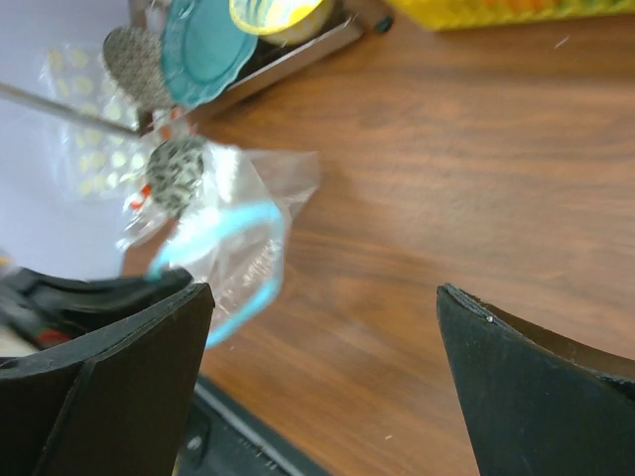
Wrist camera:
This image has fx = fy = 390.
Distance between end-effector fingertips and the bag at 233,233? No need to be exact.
roughly 16 cm

